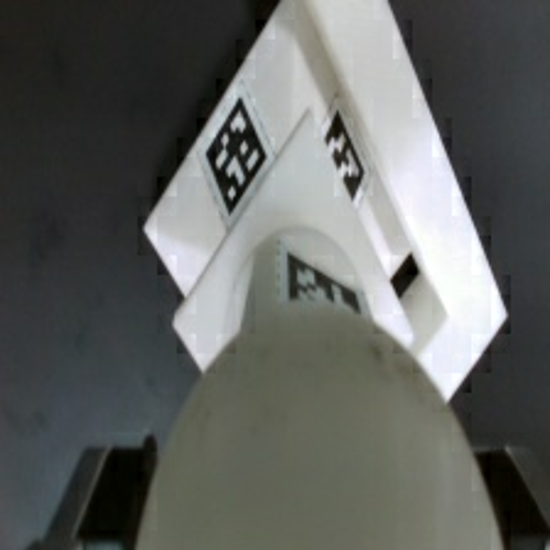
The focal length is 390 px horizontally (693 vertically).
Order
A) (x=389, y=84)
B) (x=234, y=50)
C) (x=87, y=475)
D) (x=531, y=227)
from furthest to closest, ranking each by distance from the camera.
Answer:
1. (x=531, y=227)
2. (x=234, y=50)
3. (x=389, y=84)
4. (x=87, y=475)

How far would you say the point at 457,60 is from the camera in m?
0.173

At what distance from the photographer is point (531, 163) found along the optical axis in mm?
186

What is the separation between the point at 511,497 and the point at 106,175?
161mm

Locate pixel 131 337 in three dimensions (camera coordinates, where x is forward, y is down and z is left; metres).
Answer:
(0.186, 0.018, 0.071)

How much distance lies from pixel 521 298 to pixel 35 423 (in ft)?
0.808

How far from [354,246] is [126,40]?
10.7 cm

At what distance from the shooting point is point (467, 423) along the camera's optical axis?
0.696ft

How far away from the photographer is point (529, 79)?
177 mm

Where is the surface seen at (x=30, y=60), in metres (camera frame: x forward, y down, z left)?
(0.158, -0.048, 0.101)

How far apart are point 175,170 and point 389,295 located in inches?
3.89

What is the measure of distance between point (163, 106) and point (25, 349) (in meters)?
0.094

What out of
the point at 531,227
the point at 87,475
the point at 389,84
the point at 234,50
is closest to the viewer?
the point at 87,475

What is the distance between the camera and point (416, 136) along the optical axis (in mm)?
145

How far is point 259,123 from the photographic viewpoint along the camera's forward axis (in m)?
0.152

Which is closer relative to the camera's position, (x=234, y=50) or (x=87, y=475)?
(x=87, y=475)

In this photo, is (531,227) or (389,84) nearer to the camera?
(389,84)

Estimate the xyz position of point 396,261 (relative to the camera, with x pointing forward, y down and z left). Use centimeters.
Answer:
(17.0, -0.2, -5.2)

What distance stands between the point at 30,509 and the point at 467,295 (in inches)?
8.63

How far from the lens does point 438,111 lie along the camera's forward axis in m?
0.177

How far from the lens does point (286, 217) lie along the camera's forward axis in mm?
114

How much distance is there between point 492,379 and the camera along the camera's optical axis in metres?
0.208

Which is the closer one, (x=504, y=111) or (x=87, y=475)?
(x=87, y=475)
